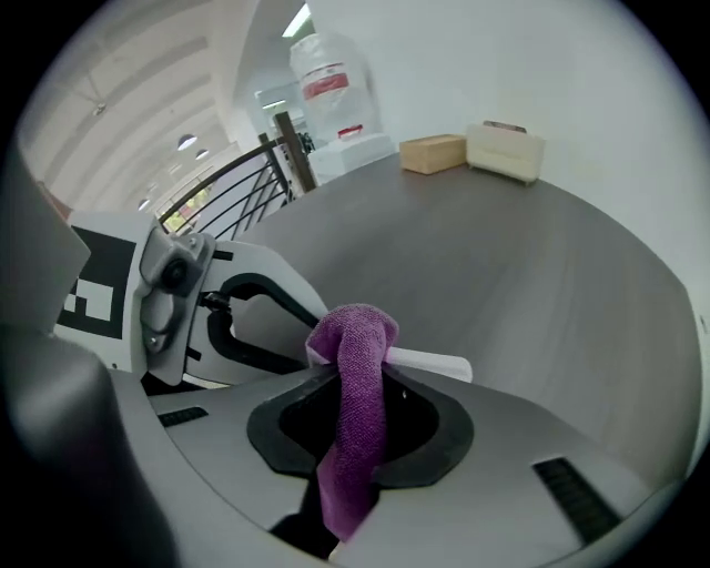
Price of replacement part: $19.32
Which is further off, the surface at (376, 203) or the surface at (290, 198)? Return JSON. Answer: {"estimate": "surface at (290, 198)"}
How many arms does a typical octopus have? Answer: Eight arms
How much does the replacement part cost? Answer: $19.32
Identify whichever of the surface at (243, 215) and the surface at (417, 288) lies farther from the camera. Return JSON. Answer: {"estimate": "surface at (243, 215)"}
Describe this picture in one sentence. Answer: A wide-angle view from a gripper shows its jaws around a purple cloth and a white object, with a grey-brown table, some items by the wall and a railing behind.
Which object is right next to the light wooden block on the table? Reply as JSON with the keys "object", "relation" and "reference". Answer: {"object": "cream-coloured box-like item", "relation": "next to", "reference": "light wooden block"}
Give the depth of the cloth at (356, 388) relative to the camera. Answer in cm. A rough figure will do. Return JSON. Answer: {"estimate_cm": 8}
